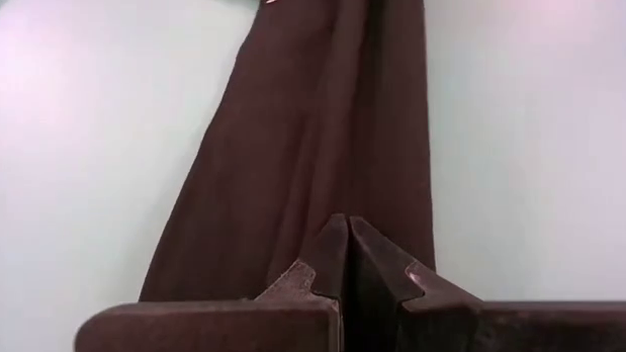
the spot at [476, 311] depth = 0.035 meters
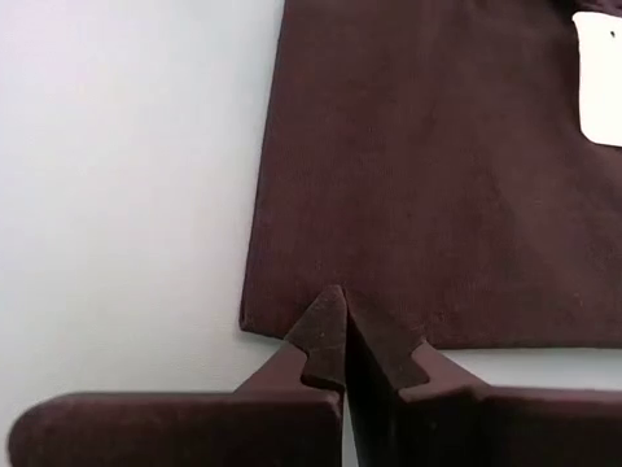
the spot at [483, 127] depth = 0.149 meters
